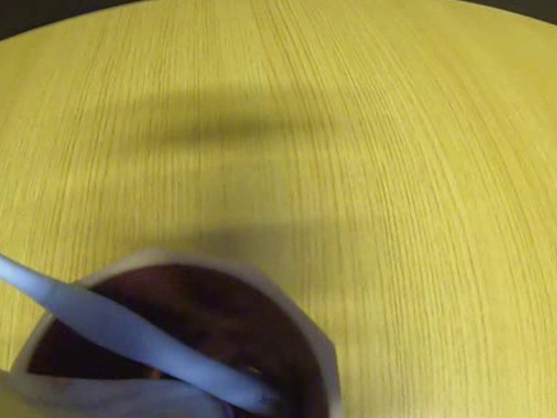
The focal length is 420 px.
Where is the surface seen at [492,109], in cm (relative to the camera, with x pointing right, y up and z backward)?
(14.8, 8.6, -25.1)

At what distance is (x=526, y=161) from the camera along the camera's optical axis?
0.230 m

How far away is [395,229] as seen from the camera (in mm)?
202

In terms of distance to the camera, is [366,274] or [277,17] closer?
[366,274]

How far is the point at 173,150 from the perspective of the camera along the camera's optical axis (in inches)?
8.92

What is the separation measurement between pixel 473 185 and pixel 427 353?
0.110m

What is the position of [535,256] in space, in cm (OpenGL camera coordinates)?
(14.5, -1.9, -19.8)

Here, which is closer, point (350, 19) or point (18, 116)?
point (18, 116)

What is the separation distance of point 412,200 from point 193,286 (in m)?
0.149

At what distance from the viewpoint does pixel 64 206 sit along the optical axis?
0.688 ft

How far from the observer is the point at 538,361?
0.169m

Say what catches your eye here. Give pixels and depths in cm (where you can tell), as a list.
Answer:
- toothbrush (23, 283)
- desktop (507, 257): 19.6 cm
- cup (313, 398)

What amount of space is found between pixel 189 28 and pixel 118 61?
0.206 feet

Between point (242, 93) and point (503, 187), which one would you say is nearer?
point (503, 187)

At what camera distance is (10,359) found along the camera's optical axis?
164mm

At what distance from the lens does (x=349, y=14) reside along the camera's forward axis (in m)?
0.299

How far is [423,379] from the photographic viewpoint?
0.165 meters

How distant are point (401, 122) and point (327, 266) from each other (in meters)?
0.115
